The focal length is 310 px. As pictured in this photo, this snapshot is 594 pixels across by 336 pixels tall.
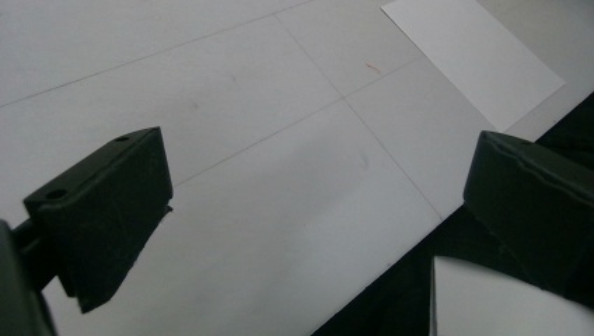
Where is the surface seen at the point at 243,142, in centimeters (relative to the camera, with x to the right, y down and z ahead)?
(-3.4, -1.7, 19.2)

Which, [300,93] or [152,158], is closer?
[152,158]

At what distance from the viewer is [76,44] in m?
0.20

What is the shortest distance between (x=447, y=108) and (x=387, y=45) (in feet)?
0.23

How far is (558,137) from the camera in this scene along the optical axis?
258 millimetres

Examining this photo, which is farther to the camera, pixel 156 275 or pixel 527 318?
pixel 527 318

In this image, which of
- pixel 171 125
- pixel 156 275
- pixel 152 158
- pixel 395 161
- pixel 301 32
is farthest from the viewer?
pixel 301 32

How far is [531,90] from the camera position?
263 mm

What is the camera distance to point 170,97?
0.639 ft

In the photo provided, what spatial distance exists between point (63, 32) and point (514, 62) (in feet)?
1.18

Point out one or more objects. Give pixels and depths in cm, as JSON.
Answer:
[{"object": "white sheet", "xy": [470, 56], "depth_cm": 26.5}]

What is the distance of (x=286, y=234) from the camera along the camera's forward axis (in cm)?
17.4

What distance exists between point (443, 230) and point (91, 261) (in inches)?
7.93

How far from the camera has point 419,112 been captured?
9.04 inches

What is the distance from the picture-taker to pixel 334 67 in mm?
231

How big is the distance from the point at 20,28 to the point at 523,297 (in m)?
0.39

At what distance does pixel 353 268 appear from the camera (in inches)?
6.84

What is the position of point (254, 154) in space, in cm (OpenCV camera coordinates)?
(-2.7, -0.8, 19.0)
